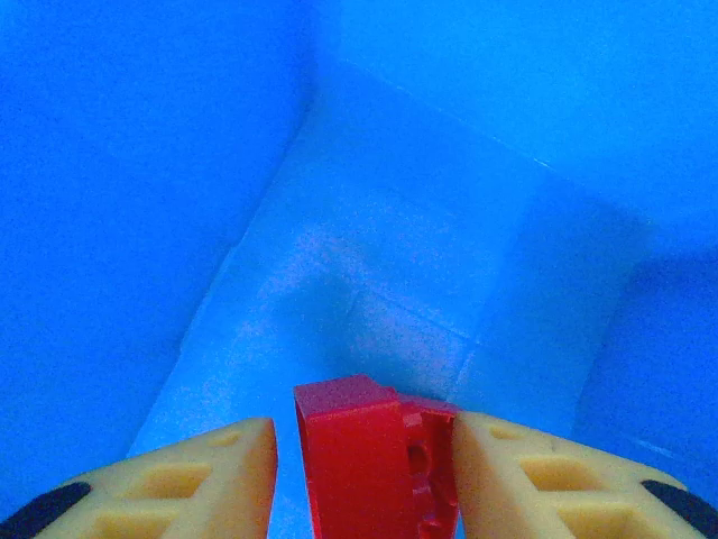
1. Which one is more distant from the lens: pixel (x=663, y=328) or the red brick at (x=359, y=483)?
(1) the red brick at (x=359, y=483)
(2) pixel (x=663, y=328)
(2) pixel (x=663, y=328)
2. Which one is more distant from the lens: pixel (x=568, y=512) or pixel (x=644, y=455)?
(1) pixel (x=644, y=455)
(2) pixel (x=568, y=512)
(1) pixel (x=644, y=455)
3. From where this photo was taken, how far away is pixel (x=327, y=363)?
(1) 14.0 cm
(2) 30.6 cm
(1) 14.0 cm
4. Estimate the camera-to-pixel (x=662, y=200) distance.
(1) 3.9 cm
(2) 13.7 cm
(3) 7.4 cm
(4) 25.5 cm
(2) 13.7 cm
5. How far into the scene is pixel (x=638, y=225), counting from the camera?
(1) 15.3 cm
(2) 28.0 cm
(1) 15.3 cm
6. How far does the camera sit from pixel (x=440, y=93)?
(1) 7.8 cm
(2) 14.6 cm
(2) 14.6 cm
